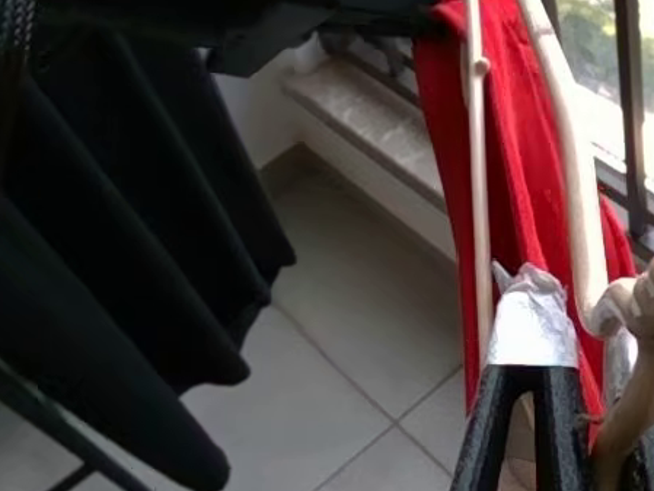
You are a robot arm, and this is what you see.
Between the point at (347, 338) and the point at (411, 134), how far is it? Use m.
0.39 m.
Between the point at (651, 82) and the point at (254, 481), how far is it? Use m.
0.94 m.
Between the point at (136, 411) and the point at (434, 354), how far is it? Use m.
0.91 m.
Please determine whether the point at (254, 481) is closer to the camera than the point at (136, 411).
No.
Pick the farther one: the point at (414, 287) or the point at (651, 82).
The point at (414, 287).
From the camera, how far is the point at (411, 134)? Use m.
1.54 m.
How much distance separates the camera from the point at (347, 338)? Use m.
1.71 m.
